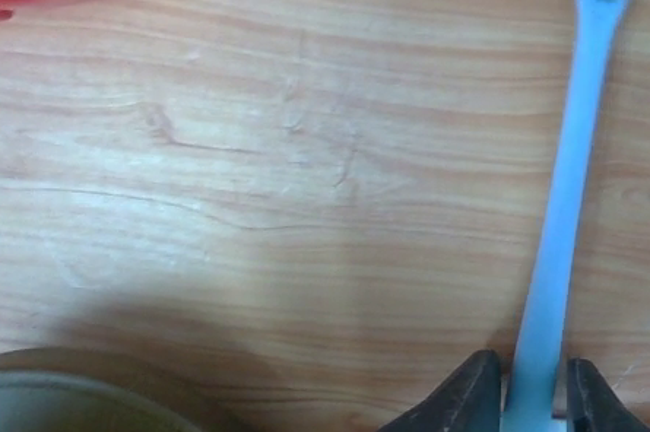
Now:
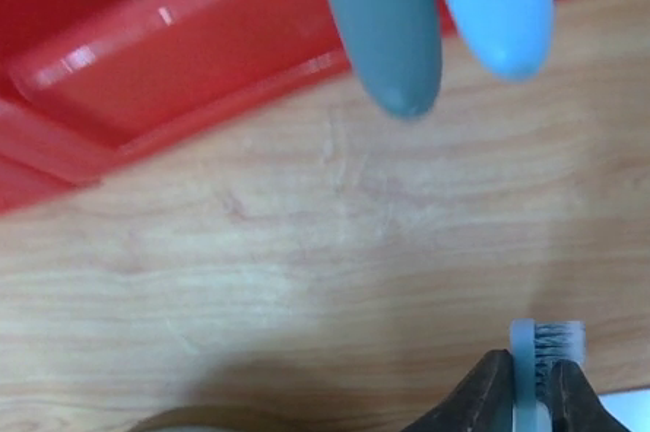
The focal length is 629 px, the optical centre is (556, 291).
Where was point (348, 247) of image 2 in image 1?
[292, 199]
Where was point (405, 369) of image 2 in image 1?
[330, 346]
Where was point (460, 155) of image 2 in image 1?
[443, 124]
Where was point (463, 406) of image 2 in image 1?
on the gripper
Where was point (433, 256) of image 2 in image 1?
[388, 227]
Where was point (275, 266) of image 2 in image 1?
[199, 204]
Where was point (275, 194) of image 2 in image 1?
[216, 122]
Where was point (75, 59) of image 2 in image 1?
out of view
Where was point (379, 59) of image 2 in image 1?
moved
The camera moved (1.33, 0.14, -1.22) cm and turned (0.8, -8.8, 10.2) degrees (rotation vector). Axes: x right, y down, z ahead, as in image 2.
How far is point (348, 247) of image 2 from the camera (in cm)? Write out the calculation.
Match in image 1: (292, 199)
Lens distortion: small
Corrected for the turn = (292, 199) rotated by (-0.8, 8.8, -10.2) degrees = (389, 250)
Parallax in x = 389 − 348 = 41 px
Pixels from centre = 389 − 556 = -167 px
Depth = (focal length × move right − pixels from centre × move ahead) ÷ parallax = (629 × 1.33 − (-167) × (-1.22)) ÷ 41 = (836.57 − 203.74) ÷ 41 = 632.83 ÷ 41 = 15.4 cm
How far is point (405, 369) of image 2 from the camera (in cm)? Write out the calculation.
Match in image 1: (330, 346)
Lens distortion: small
Corrected for the turn = (330, 346) rotated by (-0.8, 8.8, -10.2) degrees = (447, 382)
Parallax in x = 447 − 405 = 42 px
Pixels from centre = 447 − 556 = -109 px
Depth = (focal length × move right − pixels from centre × move ahead) ÷ parallax = (629 × 1.33 − (-109) × (-1.22)) ÷ 42 = (836.57 − 132.98) ÷ 42 = 703.59 ÷ 42 = 16.8 cm
